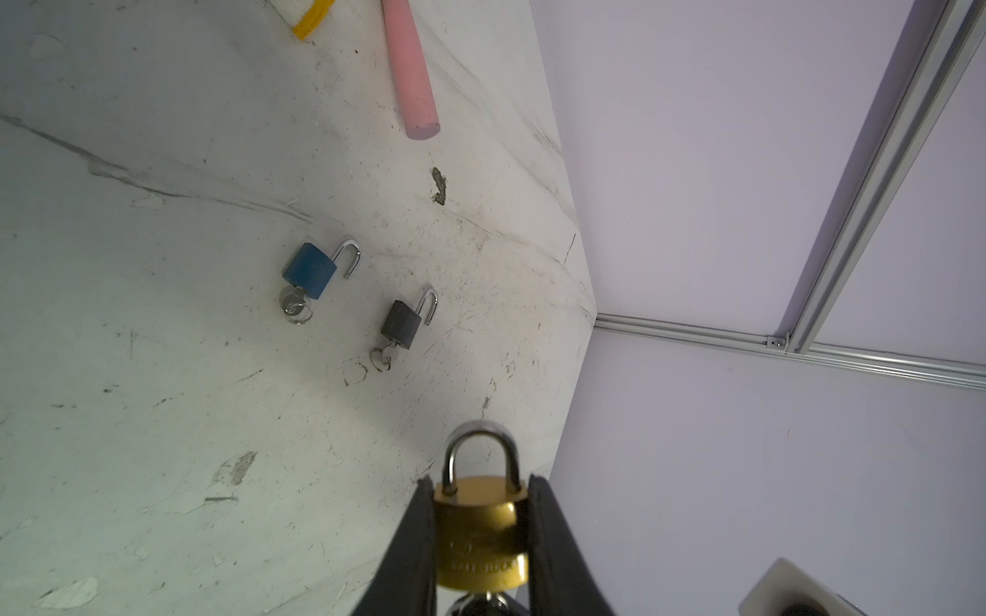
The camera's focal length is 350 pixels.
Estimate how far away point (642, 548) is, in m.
0.631
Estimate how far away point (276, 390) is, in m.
0.215
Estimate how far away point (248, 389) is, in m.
0.201
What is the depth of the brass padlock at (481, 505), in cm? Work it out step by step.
Real size ≈ 2.2 cm
Edge pixels: (434, 507), (527, 505)
Size in pixels = sqrt((527 - 434)^2 + (507 - 505)^2) = 93 px
Depth = focal length * real size / size in pixels = 350 * 2.2 / 93 = 8.3 cm
